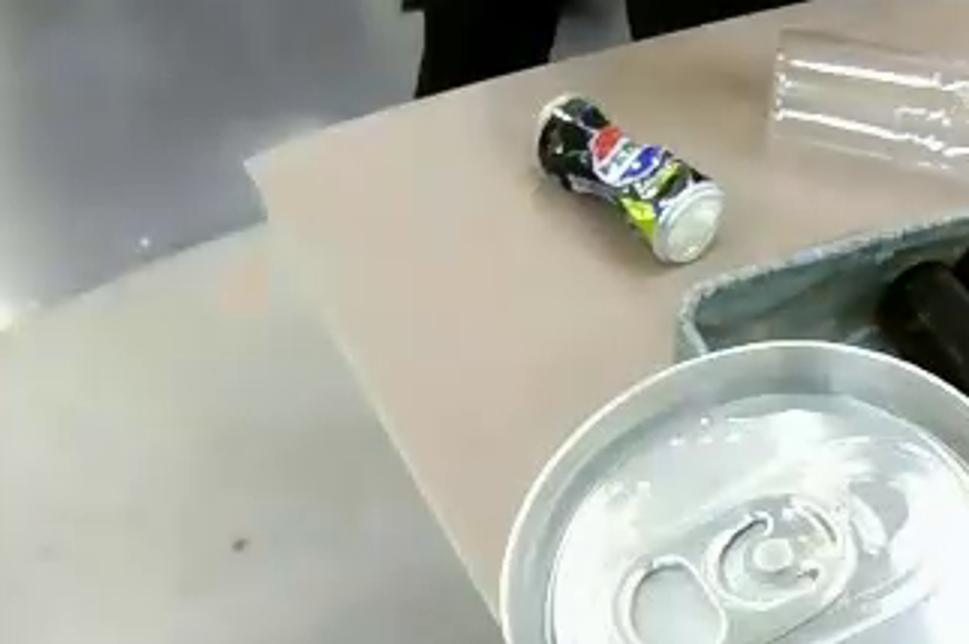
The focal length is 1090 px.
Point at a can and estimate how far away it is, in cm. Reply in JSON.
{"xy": [669, 200], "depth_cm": 63.4}
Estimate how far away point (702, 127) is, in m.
0.743
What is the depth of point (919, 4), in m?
0.887
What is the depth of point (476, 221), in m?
0.671
